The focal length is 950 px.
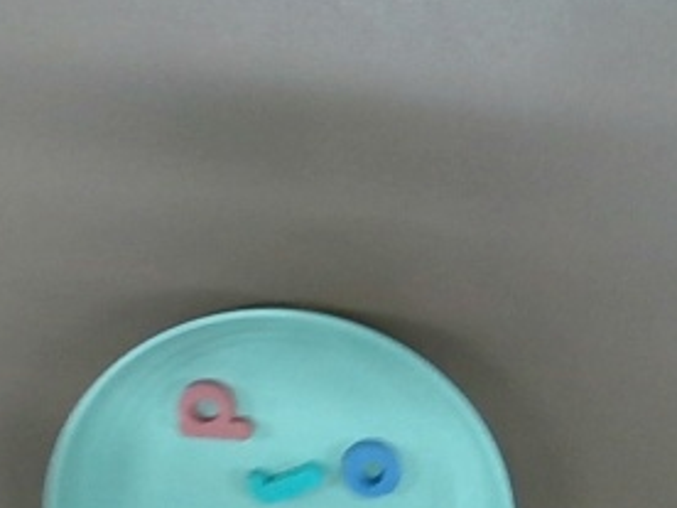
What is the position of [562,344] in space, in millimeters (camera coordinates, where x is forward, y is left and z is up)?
(411, -94, -38)

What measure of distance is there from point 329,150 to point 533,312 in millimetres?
110

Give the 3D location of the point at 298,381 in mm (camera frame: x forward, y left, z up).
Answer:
(414, 18, -54)

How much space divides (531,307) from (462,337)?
31 mm

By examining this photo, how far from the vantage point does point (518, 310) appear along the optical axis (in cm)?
40.8

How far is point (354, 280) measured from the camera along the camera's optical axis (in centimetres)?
40.7

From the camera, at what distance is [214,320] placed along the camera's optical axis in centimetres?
38.6

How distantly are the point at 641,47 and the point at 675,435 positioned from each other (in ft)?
0.545

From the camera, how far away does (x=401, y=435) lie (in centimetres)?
41.9

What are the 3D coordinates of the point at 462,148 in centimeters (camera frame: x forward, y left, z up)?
(39.0, -5.0, 4.3)

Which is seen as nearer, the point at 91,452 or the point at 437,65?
the point at 437,65

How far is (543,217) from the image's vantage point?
397 millimetres

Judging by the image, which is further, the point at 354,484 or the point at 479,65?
the point at 354,484

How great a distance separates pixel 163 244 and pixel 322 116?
0.288ft

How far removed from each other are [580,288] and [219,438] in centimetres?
16.8

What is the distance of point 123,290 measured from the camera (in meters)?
0.412

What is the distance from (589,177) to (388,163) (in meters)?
0.082

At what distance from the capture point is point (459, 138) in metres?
0.390

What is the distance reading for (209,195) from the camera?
0.399 m

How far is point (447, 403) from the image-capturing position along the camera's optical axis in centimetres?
40.1
